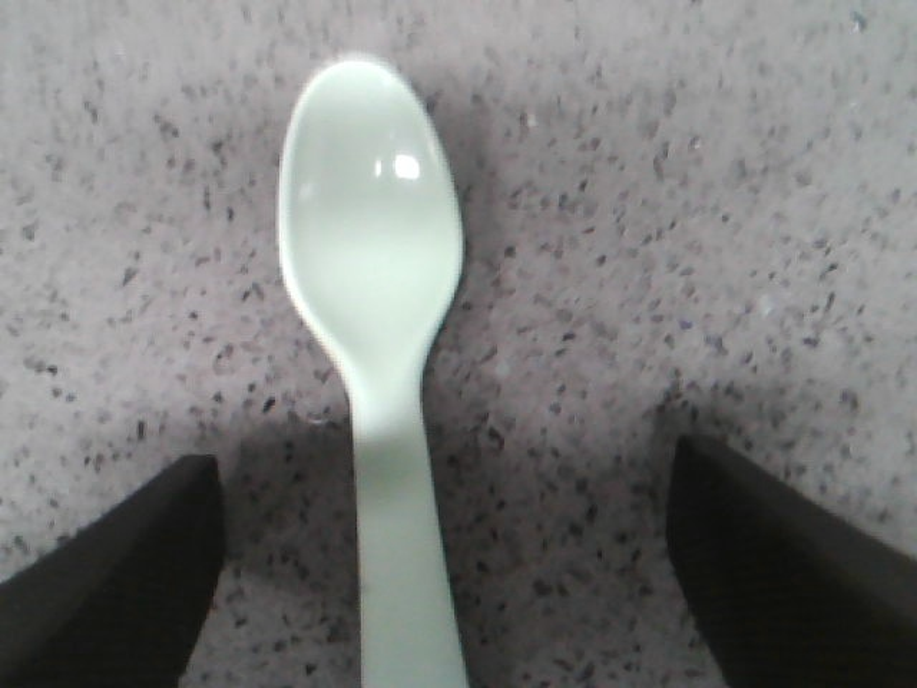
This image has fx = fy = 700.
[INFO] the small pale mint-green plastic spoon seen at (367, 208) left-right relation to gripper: left
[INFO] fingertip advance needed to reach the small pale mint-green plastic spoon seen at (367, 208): 3 cm
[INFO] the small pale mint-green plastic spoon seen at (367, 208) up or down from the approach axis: up
